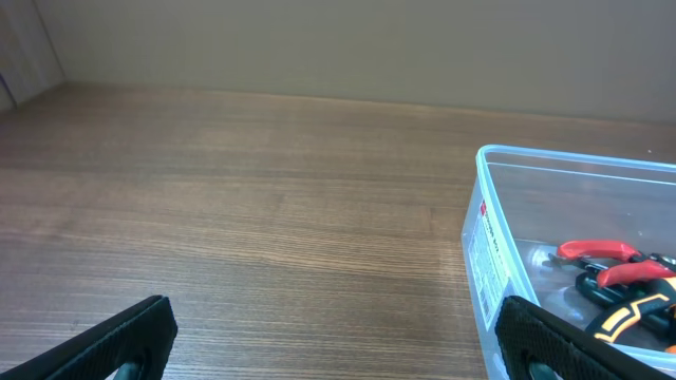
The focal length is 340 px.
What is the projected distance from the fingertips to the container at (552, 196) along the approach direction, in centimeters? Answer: 20.2
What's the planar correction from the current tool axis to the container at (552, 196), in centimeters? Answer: right by 19.2, down by 6.7
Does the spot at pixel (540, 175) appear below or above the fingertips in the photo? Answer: above
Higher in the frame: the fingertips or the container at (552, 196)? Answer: the container at (552, 196)
